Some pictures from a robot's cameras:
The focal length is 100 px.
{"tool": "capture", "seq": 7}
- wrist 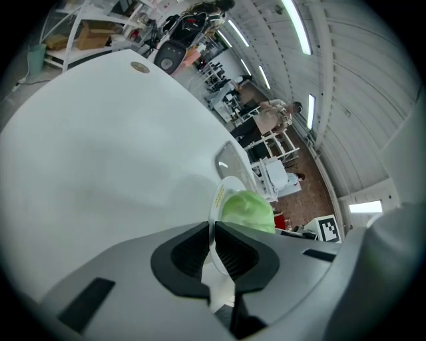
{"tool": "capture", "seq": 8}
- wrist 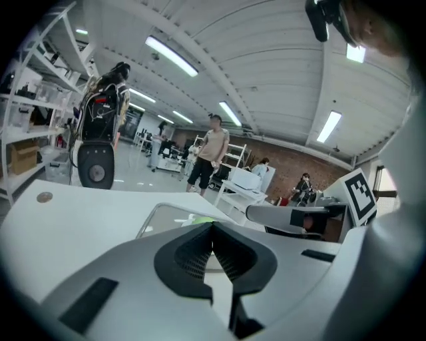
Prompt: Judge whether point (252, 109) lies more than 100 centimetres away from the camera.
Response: yes

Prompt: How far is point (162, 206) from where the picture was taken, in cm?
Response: 37 centimetres

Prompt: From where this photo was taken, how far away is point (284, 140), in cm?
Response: 350 centimetres

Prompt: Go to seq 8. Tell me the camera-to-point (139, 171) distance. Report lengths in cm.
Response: 248 centimetres

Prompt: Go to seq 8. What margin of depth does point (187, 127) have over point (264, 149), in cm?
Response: 181 centimetres

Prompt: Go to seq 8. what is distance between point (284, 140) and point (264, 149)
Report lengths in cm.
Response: 95 centimetres

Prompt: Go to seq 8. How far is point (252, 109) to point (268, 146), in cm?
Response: 166 centimetres

